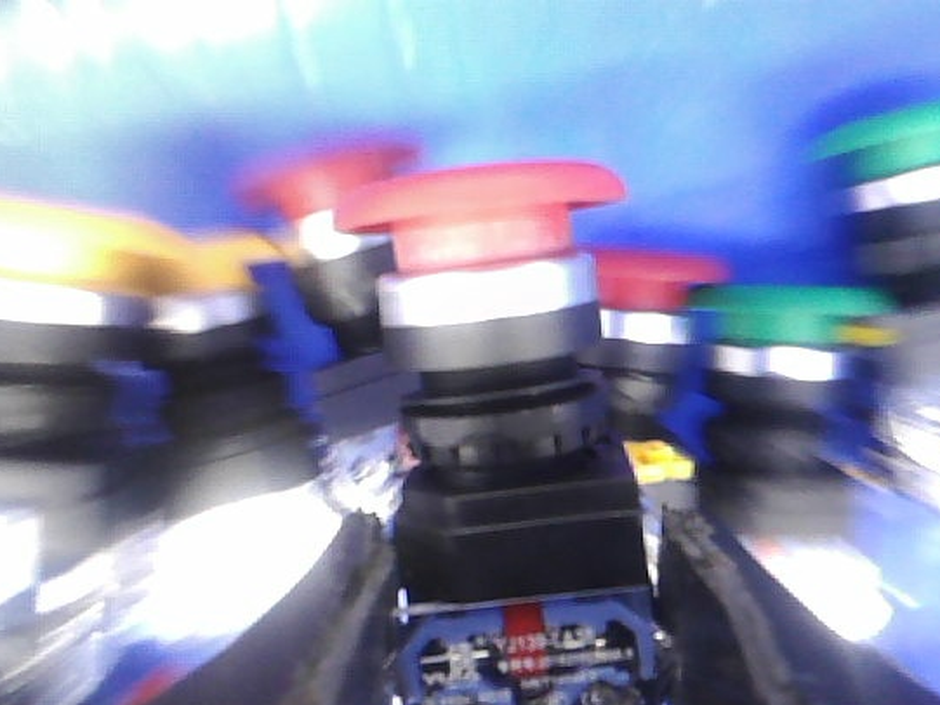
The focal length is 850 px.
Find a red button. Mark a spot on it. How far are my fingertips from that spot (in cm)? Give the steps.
Where the fingertips would meet: at (519, 624), depth ≈ 11.6 cm
Red button: at (476, 216), depth ≈ 10.4 cm
Ahead = object depth − fingertip depth = 10.4 − 11.6 = -1.2 cm
Right of the fingertips ≈ -0.5 cm
Down from the fingertips ≈ -5.3 cm
Straight-line distance = √(ahead² + right² + down²) = √((-1.2)² + (-0.5)² + (-5.3)²) = 5.5 cm
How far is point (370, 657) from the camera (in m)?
0.093
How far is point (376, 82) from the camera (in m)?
0.178
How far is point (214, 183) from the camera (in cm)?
17.7
